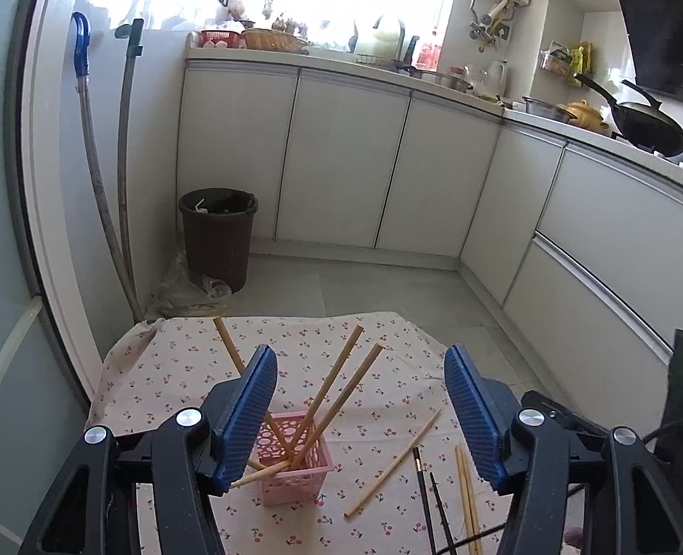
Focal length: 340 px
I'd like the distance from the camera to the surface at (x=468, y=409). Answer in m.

Estimated at 0.096 meters.

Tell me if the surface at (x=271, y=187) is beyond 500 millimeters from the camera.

Yes

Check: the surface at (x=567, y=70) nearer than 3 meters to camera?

Yes

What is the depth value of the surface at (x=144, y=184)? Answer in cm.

Roughly 83.0 centimeters from the viewpoint.

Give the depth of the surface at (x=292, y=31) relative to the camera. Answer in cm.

Maybe 135.1 centimeters.

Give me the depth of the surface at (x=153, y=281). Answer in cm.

Looks like 97.2 centimeters.

